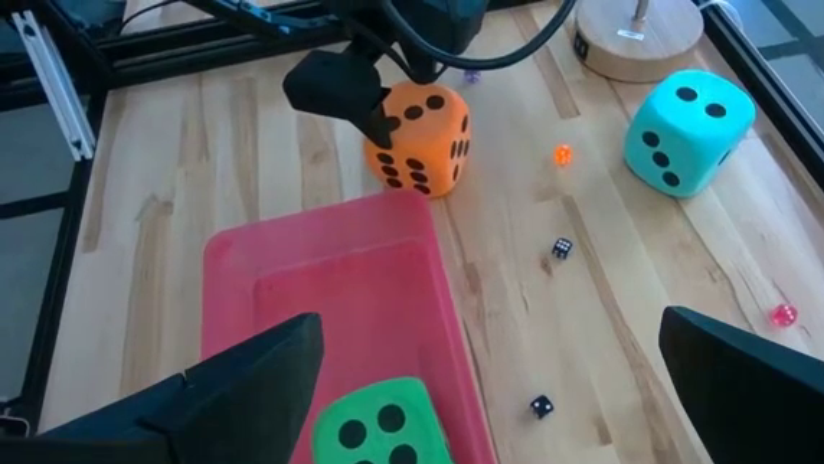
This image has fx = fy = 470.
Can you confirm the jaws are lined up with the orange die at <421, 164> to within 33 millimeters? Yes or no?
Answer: No.
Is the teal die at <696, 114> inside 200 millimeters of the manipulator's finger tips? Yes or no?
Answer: No.
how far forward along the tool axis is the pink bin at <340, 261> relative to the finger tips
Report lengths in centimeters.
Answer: 31
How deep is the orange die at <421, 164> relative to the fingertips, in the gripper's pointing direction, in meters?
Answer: 0.32
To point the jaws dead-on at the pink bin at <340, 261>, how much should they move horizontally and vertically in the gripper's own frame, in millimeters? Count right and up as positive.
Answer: (-121, -102)
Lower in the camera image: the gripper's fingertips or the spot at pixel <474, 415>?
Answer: The spot at pixel <474, 415>.
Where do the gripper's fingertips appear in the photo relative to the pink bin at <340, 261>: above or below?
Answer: Below.
